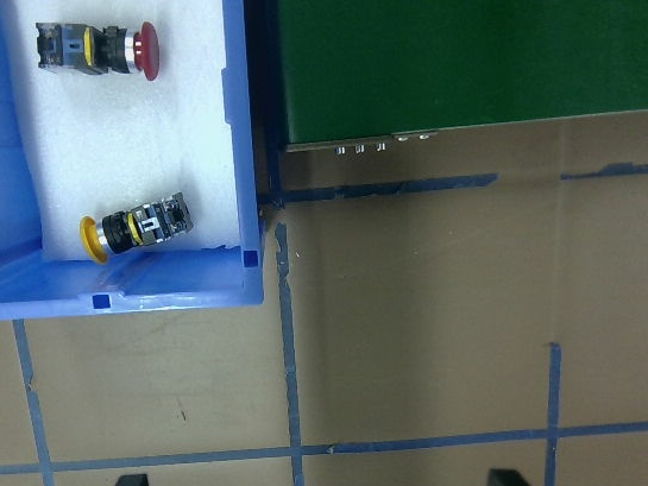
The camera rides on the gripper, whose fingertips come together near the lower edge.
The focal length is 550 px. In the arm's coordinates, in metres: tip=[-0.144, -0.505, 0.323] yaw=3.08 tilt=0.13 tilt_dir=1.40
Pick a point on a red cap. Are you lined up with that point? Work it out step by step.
Red cap: at (144, 40)
Going straight down, the gripper lands at: (290, 265)
Error right in the image ≈ -0.103 m
Error up in the image ≈ 0.172 m
Image right, in the arm's axes = (cos(yaw), sin(yaw)) = (cos(3.08), sin(3.08)) = (-0.998, 0.062)
Image up, in the arm's axes = (-sin(yaw), cos(yaw)) = (-0.062, -0.998)
Move = error right × image right + error up × image up = -0.103 × (-0.998, 0.062) + 0.172 × (-0.062, -0.998) = (0.092, -0.178) m
Target = tip + move = (-0.144, -0.505) + (0.092, -0.178) = (-0.052, -0.683) m
Distance to move = √(0.092² + (-0.178)²) = 0.200 m
Lined up (within 0.02 m)? 0.200 ≥ 0.02, so no
